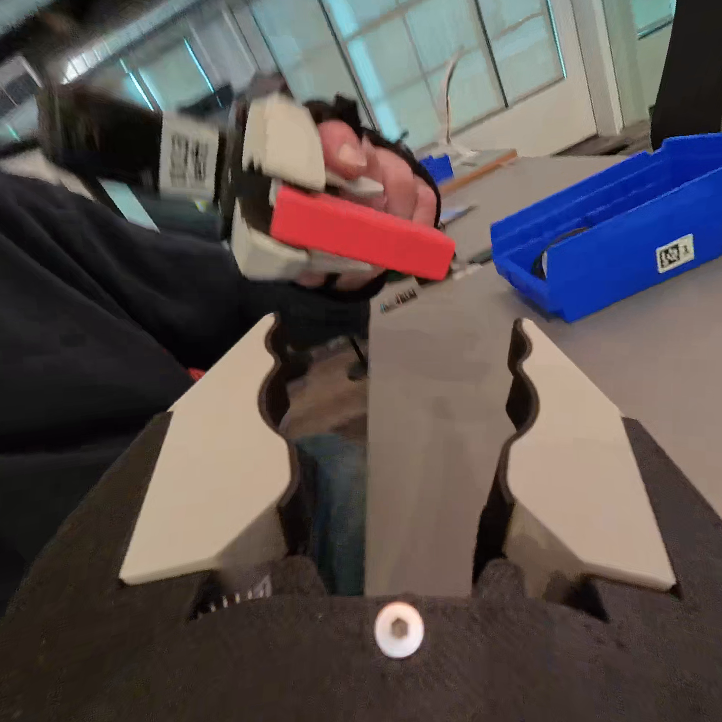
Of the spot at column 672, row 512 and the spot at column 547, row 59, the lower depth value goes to the spot at column 672, row 512.
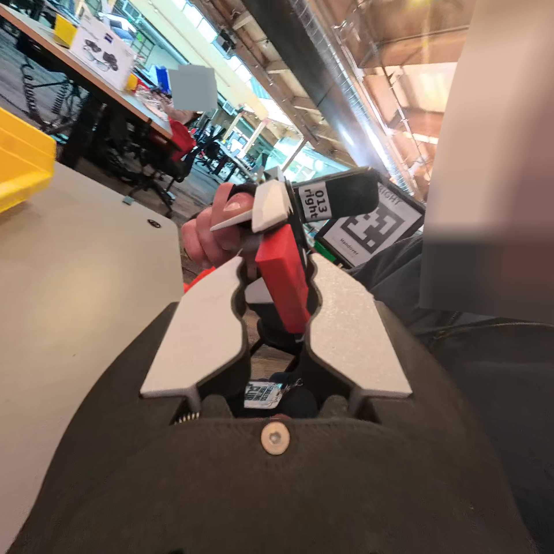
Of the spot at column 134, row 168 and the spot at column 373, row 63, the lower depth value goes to the spot at column 134, row 168.
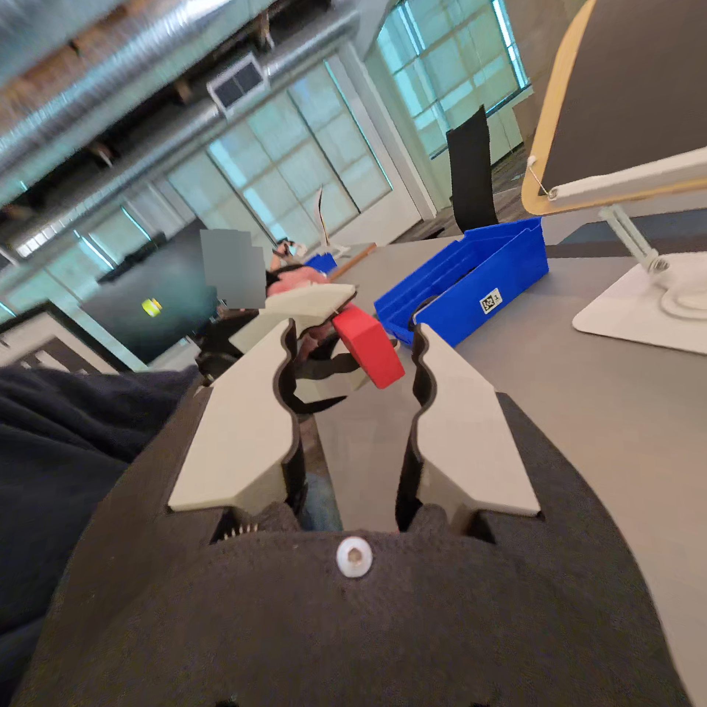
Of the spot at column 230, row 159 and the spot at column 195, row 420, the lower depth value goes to the spot at column 195, row 420.
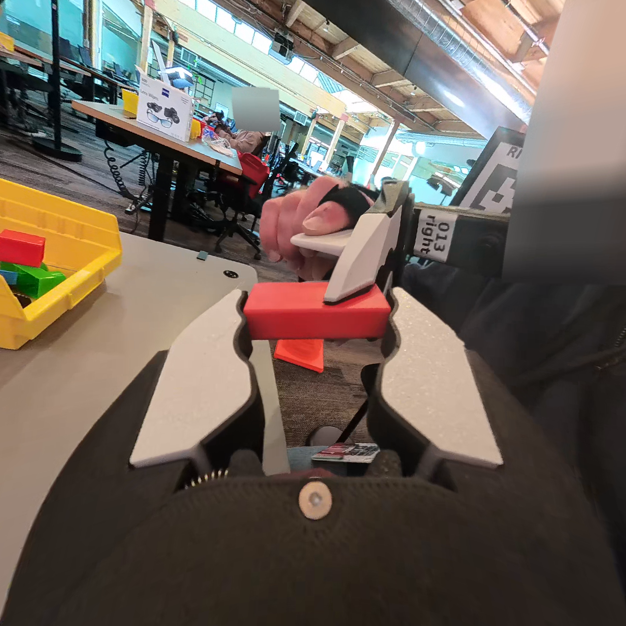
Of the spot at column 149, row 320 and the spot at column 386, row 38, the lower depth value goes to the spot at column 149, row 320.
